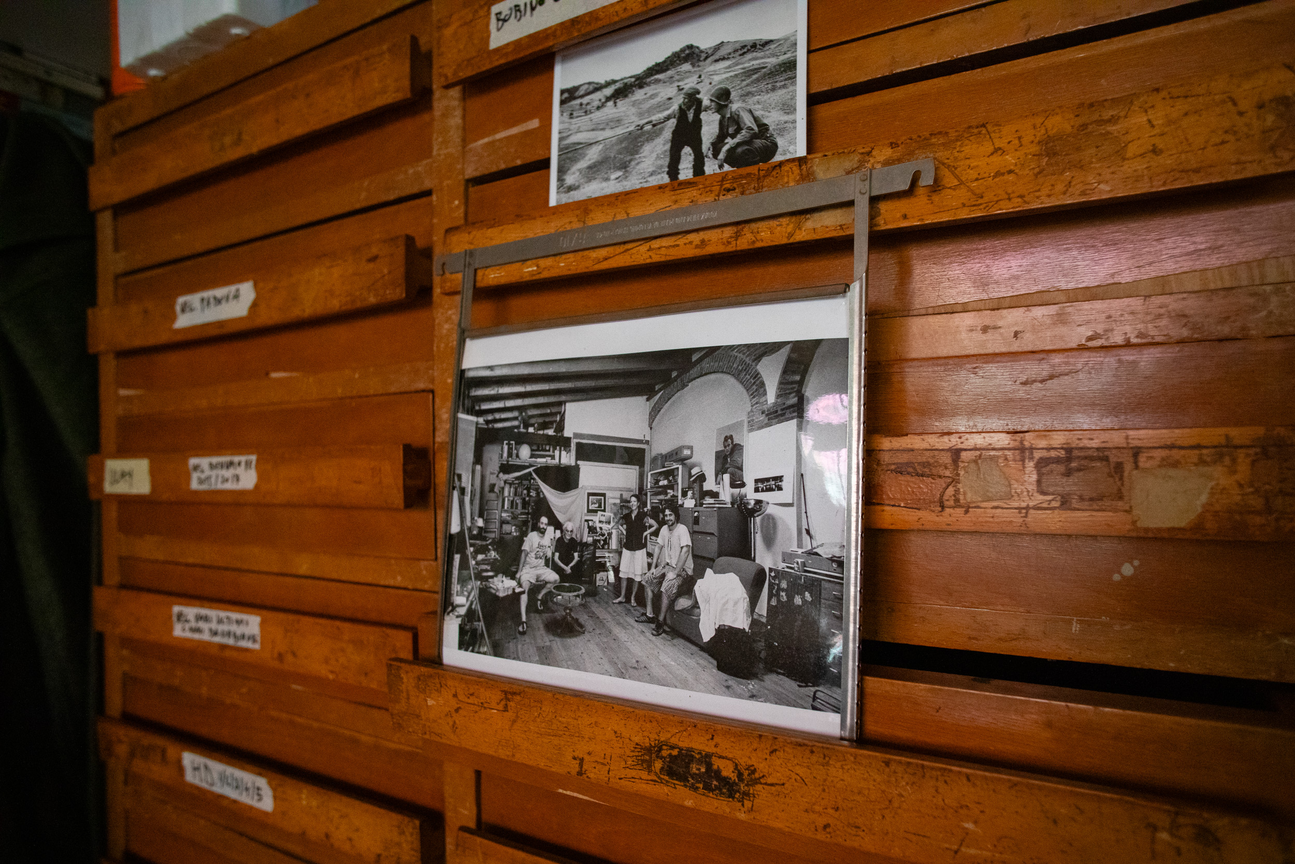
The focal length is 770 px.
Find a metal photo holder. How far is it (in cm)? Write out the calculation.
Pixel: (856, 328)
Opposite edges: (659, 214), (856, 737)
Size in the image = sqrt((856 - 659)^2 + (737 - 214)^2) = 559 px
Actual size ≈ 27.2 cm
Distance = focal length * actual size / size in the image = 770 * 27.2 / 559 = 37.5 cm
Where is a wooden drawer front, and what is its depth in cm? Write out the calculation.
Pixel: (263, 122)
Opposite edges: (89, 192), (421, 60)
Size in the image = sqrt((421 - 89)^2 + (192 - 60)^2) = 357 px
Actual size ≈ 26.5 cm
Distance = focal length * actual size / size in the image = 770 * 26.5 / 357 = 57.2 cm
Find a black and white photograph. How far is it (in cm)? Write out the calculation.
Pixel: (657, 509)
Opposite edges: (459, 458), (843, 560)
Size in the image = sqrt((843 - 459)^2 + (560 - 458)^2) = 397 px
Actual size ≈ 20.3 cm
Distance = focal length * actual size / size in the image = 770 * 20.3 / 397 = 39.4 cm
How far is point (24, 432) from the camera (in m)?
0.690
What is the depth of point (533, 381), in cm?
43.2
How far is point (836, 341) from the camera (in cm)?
35.7
